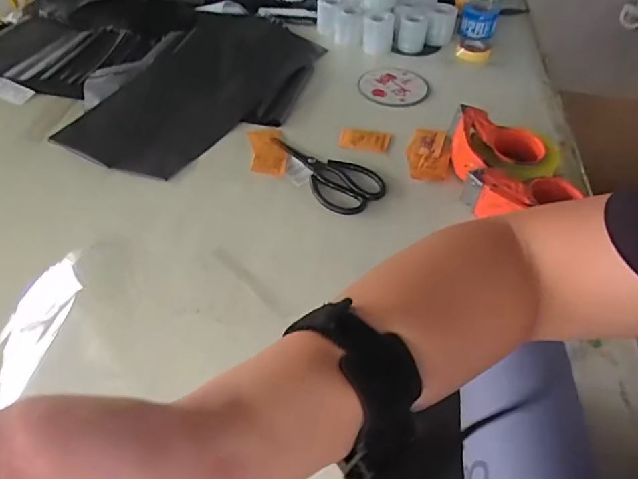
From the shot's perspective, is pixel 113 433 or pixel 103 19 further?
pixel 103 19

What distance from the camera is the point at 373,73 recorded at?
1.029 m

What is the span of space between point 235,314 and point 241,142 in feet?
1.169

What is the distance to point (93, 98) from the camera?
35.04 inches

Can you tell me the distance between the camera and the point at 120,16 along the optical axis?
1.057 m

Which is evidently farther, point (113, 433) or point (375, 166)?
point (375, 166)

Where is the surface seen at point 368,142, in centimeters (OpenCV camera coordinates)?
(8.5, -16.6, 84.1)

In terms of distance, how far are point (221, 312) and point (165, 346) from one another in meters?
0.077

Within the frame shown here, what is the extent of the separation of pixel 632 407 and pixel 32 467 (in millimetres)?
568

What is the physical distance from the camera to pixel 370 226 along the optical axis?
712mm

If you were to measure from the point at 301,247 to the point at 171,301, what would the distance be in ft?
0.605

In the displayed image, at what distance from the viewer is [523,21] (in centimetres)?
130.2

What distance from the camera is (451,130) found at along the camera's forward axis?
0.850 metres

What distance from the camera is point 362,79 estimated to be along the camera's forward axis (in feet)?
3.266

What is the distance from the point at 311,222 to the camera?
2.340ft

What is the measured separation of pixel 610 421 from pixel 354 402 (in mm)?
437

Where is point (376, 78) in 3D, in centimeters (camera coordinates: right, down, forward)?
(11.7, -33.1, 101.0)

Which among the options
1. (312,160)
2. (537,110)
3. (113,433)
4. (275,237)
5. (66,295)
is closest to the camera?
(113,433)

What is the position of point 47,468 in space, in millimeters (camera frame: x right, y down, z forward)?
(-89, 76, 162)

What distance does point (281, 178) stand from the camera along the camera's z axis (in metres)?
0.790

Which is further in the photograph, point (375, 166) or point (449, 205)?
point (375, 166)

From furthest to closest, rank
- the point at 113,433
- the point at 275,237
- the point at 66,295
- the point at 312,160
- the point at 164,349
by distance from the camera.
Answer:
1. the point at 312,160
2. the point at 275,237
3. the point at 164,349
4. the point at 66,295
5. the point at 113,433

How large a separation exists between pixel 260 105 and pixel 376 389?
75.1cm
